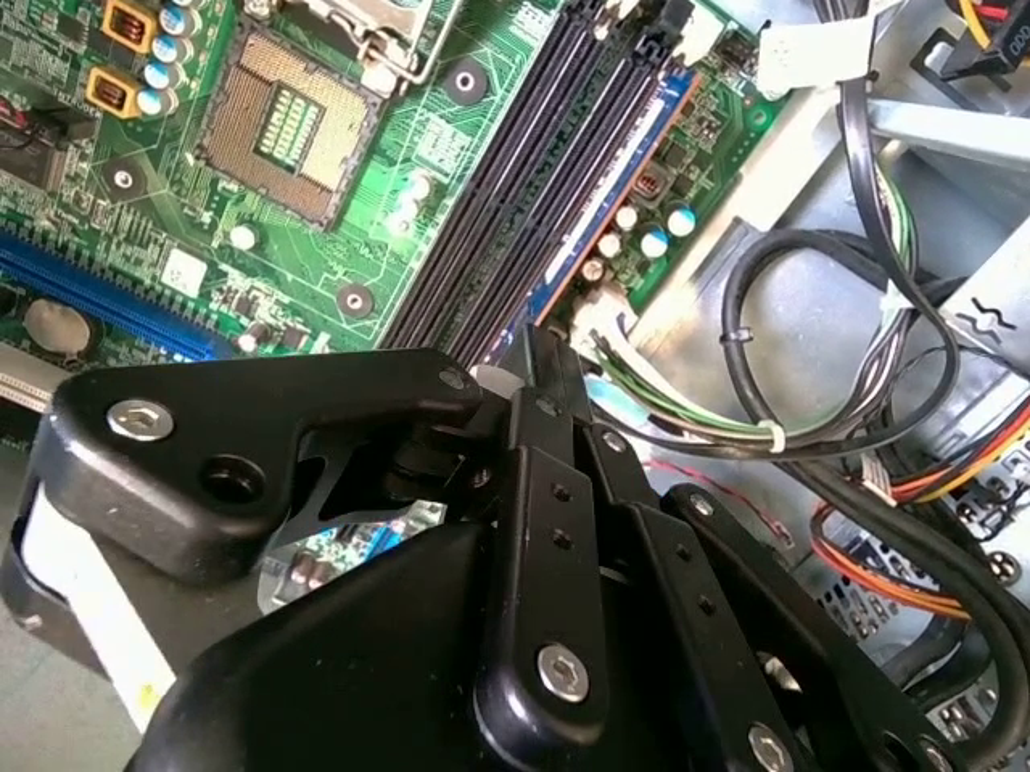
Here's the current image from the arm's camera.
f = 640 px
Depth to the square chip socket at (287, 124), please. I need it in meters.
around 0.181 meters

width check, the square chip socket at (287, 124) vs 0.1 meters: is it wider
nope

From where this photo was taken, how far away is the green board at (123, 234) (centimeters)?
around 19.7 centimeters

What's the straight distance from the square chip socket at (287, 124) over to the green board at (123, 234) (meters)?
around 0.065 meters

